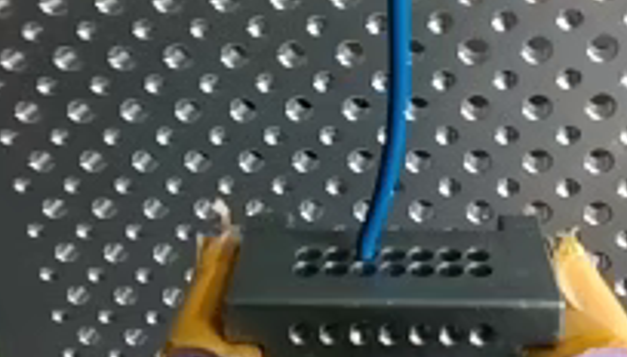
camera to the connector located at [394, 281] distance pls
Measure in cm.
It's about 11.6 centimetres away.
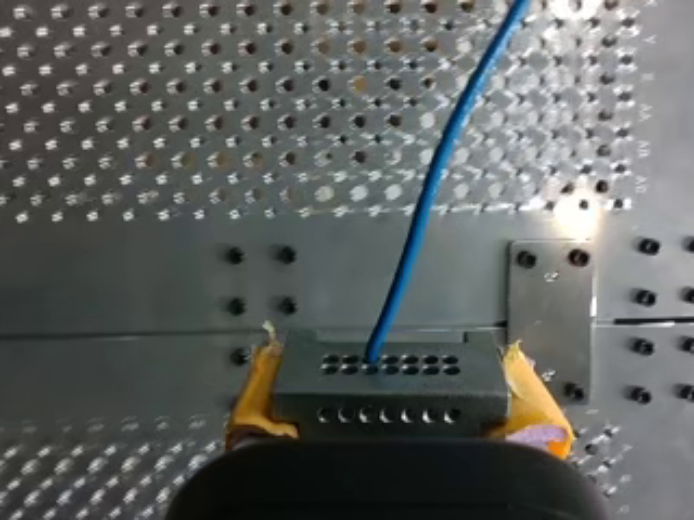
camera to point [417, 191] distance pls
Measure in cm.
It's about 37.5 centimetres away.
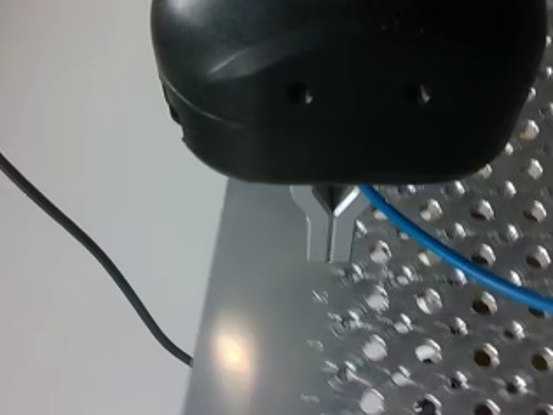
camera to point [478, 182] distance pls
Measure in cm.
It's about 22.6 centimetres away.
